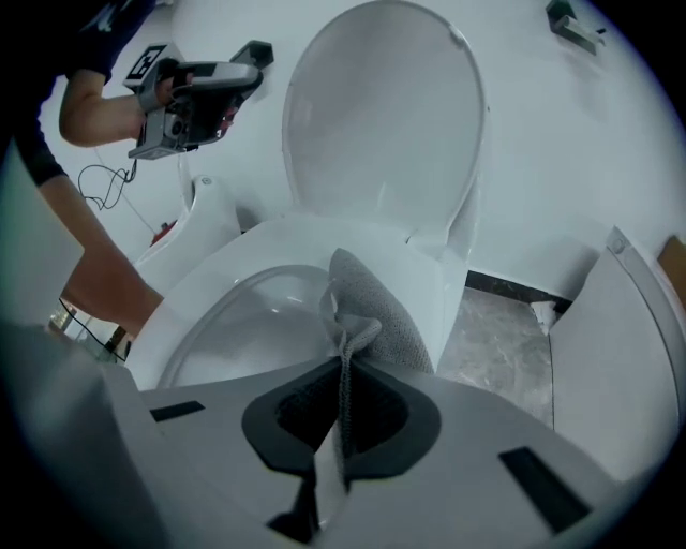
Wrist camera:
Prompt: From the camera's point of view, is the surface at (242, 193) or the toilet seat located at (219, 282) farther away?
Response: The surface at (242, 193)

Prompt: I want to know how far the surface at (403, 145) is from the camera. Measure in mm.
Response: 202mm

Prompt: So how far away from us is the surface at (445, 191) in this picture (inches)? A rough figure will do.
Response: 8in

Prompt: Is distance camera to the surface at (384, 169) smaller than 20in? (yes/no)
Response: Yes

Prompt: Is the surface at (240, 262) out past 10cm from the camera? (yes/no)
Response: Yes

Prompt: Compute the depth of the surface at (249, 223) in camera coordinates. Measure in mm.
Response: 1053mm

